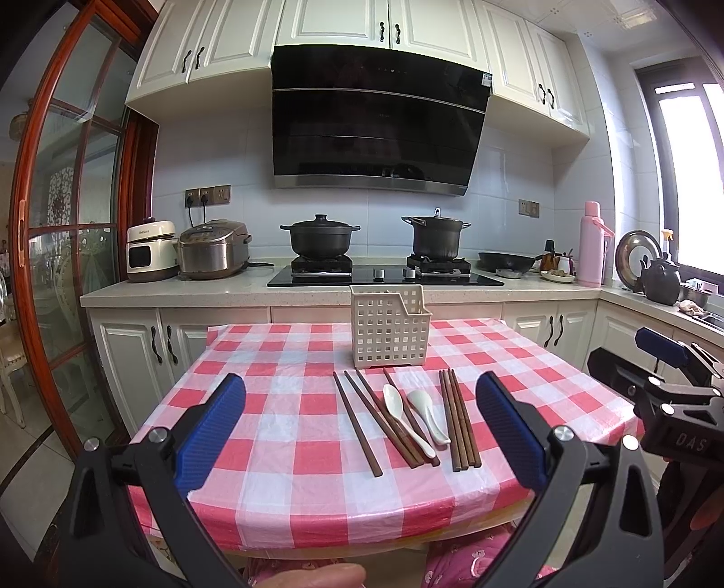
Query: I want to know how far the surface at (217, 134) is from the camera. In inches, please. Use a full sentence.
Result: The surface at (217, 134) has a depth from the camera of 43.2 inches.
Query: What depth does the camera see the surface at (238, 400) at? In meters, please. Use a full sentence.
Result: The surface at (238, 400) has a depth from the camera of 0.106 meters.
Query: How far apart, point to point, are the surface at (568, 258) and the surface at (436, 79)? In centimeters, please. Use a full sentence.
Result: distance from the surface at (568, 258) to the surface at (436, 79) is roughly 107.0 centimeters
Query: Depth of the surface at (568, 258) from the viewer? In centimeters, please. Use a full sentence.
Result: The distance from the camera to the surface at (568, 258) is 114.7 centimeters.
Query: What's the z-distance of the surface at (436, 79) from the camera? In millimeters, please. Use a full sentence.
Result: The surface at (436, 79) is at a depth of 849 millimeters.
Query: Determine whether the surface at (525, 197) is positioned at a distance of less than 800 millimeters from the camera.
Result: no
